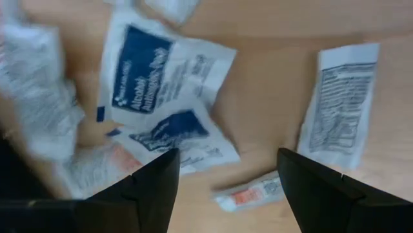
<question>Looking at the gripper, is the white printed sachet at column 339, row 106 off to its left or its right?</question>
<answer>right</answer>
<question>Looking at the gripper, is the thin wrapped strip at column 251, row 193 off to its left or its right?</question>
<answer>right</answer>
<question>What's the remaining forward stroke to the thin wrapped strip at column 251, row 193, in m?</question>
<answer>approximately 0.006 m</answer>
